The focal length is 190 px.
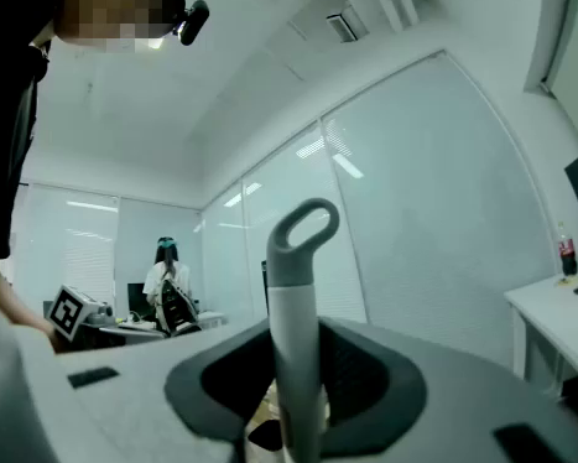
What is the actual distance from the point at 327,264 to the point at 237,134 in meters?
2.06

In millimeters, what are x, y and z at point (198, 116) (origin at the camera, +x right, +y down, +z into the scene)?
(-1390, -1706, 2444)

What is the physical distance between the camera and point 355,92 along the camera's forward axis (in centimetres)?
119.7

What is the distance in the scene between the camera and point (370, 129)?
3.716ft

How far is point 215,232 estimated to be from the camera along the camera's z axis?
2.42 m

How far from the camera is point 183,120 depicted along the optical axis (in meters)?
2.44

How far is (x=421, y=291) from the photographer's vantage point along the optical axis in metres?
0.88

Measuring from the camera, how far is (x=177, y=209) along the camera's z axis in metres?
2.53

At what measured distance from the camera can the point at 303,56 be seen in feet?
5.31

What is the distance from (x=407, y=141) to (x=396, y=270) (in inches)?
31.71

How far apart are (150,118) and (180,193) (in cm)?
125.5

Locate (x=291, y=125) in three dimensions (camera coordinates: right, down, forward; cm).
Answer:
(1.0, -100.5, 163.6)

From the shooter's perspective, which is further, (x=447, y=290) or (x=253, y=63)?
(x=253, y=63)

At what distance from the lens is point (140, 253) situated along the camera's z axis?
2.03m

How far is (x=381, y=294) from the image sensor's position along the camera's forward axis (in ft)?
3.39

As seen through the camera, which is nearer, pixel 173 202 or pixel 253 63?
pixel 253 63

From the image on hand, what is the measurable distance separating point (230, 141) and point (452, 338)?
2980 millimetres

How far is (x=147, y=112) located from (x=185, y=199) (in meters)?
1.43

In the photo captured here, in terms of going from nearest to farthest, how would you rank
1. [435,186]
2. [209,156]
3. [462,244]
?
[462,244]
[435,186]
[209,156]

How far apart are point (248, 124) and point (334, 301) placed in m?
2.20

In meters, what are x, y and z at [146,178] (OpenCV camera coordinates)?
(-2.003, -0.719, 2.265)

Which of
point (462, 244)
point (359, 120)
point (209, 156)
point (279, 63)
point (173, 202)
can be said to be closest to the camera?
point (462, 244)

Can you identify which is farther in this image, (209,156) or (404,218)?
(209,156)
